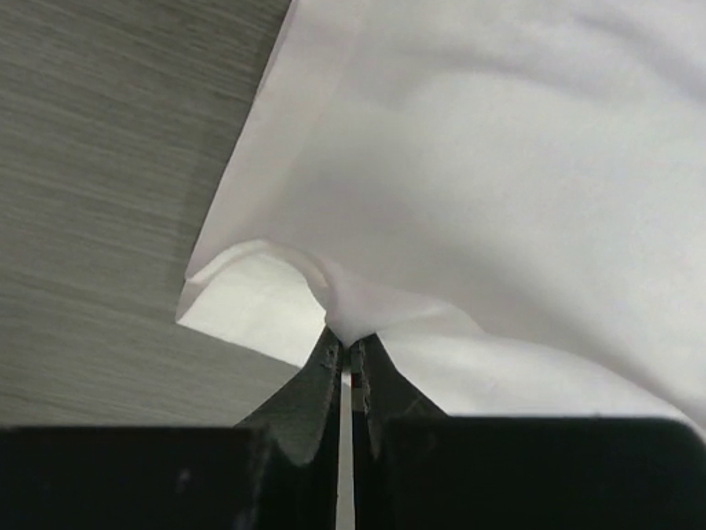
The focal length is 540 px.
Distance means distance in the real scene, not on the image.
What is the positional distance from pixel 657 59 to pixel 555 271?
10.3 centimetres

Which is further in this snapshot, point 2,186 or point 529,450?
point 2,186

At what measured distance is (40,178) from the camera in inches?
8.84

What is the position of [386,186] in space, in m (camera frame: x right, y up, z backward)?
(0.015, 0.034, -0.239)

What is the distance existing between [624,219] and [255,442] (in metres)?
0.262

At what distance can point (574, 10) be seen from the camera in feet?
0.703

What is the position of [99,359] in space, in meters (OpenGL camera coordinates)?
(-0.123, -0.046, -0.264)

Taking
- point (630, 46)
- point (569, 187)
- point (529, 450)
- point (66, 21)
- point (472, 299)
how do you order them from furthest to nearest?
point (472, 299)
point (569, 187)
point (630, 46)
point (66, 21)
point (529, 450)

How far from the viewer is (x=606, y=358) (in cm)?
28.9

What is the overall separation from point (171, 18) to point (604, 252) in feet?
0.716

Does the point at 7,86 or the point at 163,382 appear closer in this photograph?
the point at 7,86

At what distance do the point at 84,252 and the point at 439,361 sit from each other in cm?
17.6

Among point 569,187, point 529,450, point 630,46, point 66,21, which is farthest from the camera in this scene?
point 569,187

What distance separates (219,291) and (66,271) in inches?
2.66

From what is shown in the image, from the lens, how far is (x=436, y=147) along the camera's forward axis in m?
0.233

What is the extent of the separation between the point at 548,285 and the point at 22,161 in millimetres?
242

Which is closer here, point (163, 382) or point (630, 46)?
point (630, 46)

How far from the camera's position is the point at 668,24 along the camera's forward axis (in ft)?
0.720

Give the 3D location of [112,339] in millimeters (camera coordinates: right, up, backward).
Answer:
(-115, -36, -260)

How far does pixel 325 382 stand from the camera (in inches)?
3.94

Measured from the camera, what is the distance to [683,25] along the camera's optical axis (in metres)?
0.220

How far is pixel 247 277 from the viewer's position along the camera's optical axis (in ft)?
0.824

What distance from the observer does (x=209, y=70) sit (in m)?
0.213
